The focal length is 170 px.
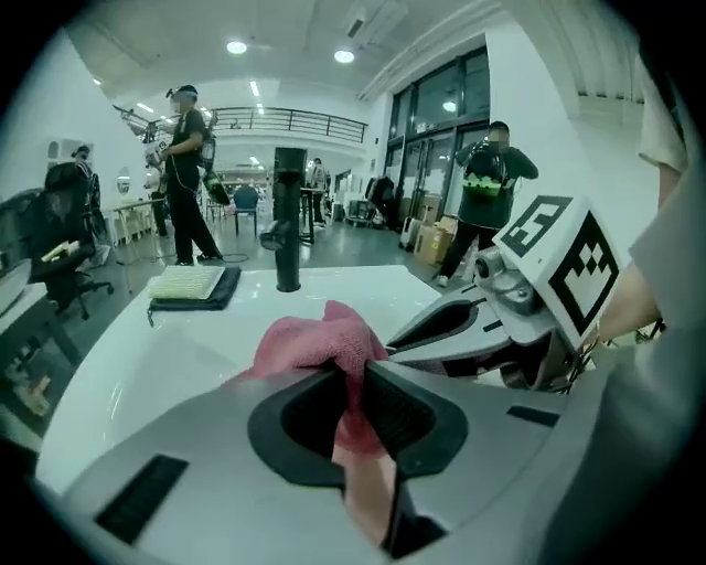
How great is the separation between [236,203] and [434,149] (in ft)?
13.584

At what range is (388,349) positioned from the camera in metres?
0.150

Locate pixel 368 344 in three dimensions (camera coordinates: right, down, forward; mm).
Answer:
(12, 42, 105)

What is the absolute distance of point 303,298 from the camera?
28.3 centimetres

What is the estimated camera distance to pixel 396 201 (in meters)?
4.100

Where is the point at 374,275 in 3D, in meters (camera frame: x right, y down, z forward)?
(0.055, -0.011, 0.389)

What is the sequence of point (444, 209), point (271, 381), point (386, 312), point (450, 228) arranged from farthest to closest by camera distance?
point (444, 209), point (450, 228), point (386, 312), point (271, 381)

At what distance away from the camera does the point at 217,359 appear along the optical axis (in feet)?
0.523

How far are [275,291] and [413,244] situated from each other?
280.2 cm

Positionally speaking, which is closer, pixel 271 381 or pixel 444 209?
pixel 271 381

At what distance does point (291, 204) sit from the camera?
229mm

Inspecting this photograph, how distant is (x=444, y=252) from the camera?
7.368 feet

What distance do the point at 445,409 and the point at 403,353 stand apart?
87 mm

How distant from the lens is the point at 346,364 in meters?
0.091

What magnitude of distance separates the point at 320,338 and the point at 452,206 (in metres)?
3.671

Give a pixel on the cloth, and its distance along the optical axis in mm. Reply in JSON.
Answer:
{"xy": [314, 337], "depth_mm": 101}

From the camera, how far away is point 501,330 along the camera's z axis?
0.279 ft

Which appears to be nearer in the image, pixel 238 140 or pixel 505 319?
pixel 505 319
